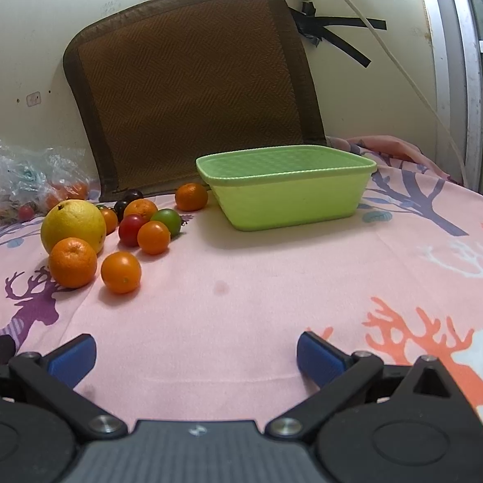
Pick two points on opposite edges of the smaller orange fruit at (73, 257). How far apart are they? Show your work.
Actual size ≈ 4.0 cm
Edges: (69, 288), (76, 238)
Size in the image = √((76 − 69)² + (288 − 238)²) = 50 px
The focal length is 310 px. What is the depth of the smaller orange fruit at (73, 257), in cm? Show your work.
Depth = focal length × actual size / size in the image = 310 × 4.0 / 50 = 24.8 cm
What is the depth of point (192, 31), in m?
0.371
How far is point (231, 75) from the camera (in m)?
0.404
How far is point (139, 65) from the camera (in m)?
0.408
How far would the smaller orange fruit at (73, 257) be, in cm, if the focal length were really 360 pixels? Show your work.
Depth = focal length × actual size / size in the image = 360 × 4.0 / 50 = 28.8 cm
